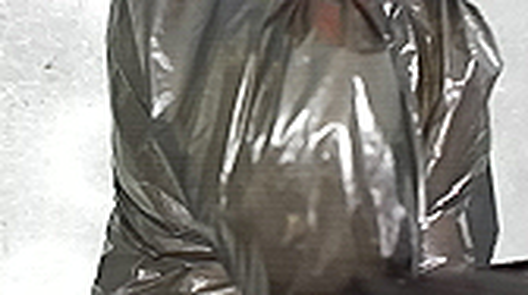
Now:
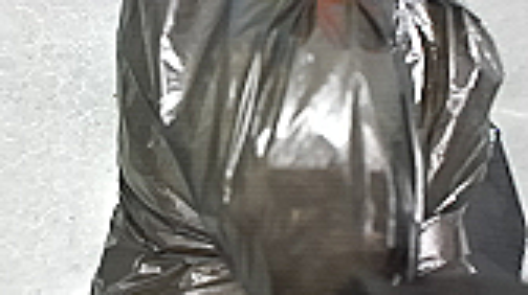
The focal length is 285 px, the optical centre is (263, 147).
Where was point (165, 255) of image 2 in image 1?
moved
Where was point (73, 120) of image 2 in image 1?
out of view
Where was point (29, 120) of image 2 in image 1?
out of view
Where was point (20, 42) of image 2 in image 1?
out of view
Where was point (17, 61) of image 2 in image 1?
out of view
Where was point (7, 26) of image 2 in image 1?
out of view
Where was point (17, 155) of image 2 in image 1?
out of view
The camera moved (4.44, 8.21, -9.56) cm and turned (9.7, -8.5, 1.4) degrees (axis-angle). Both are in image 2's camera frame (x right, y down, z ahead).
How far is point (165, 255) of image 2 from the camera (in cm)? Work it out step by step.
In image 1: it moved, so can't triangulate
Depth by eye ≈ 14.1 cm
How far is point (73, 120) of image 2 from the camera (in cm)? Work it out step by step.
In image 1: out of view, so can't triangulate
Depth by eye ≈ 66.6 cm
